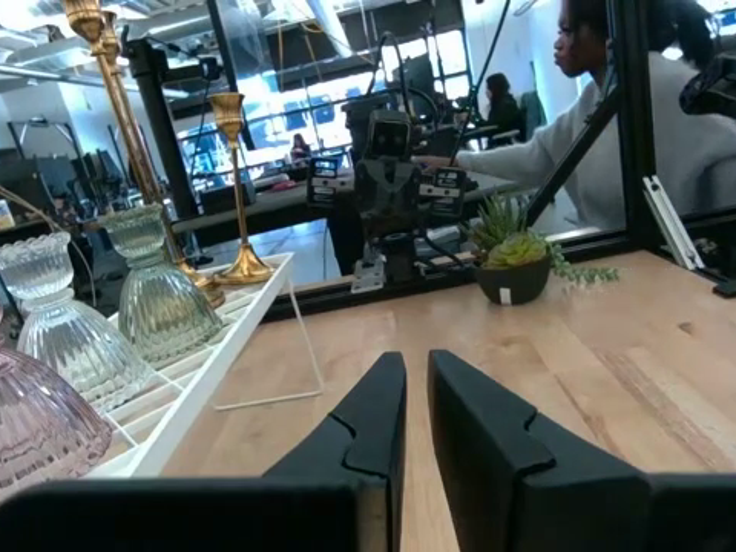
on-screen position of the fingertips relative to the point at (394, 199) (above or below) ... below
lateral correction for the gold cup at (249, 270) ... left
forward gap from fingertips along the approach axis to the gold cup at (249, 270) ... 0.315 m
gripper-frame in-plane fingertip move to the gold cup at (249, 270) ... 0.112 m left, 0.085 m down
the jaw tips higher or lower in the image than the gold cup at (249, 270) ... lower
